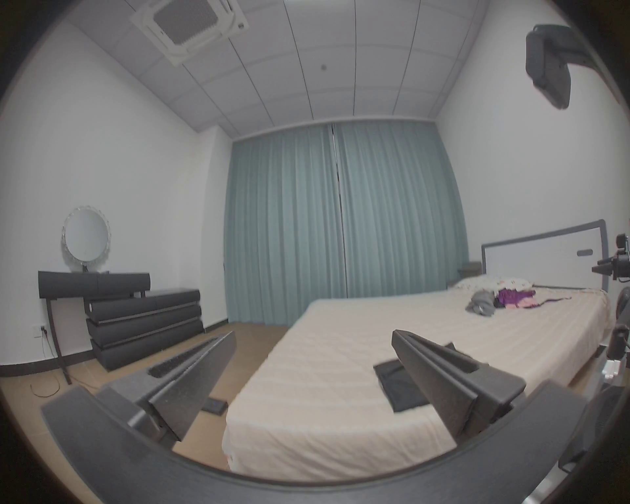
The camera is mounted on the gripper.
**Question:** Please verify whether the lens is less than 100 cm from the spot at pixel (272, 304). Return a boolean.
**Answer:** false

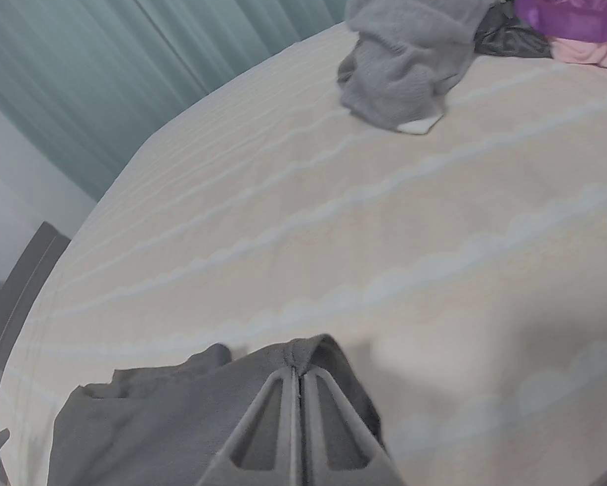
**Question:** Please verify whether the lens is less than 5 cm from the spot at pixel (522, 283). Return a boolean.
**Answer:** false

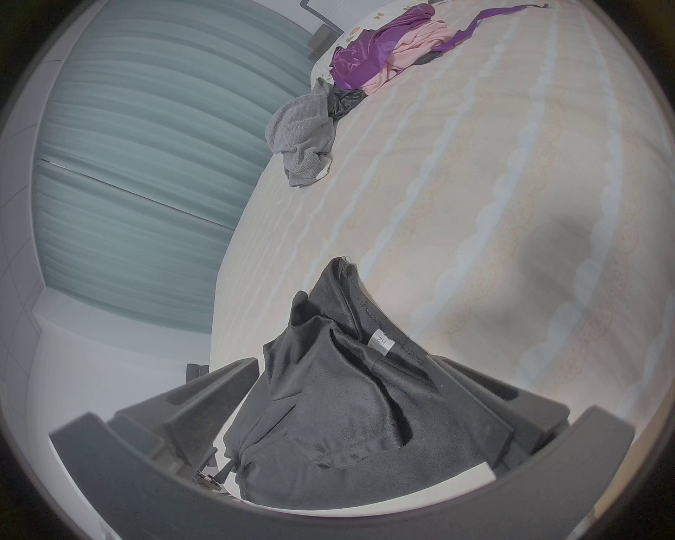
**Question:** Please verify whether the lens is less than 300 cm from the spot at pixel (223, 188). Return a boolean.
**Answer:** true

